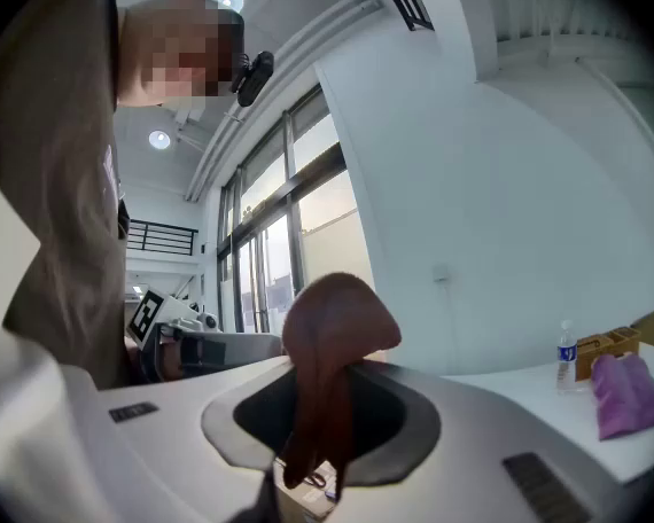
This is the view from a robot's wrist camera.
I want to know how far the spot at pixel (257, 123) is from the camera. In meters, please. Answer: about 2.68 m
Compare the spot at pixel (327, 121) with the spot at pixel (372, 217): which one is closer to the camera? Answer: the spot at pixel (372, 217)
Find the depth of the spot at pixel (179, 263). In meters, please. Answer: about 3.35 m
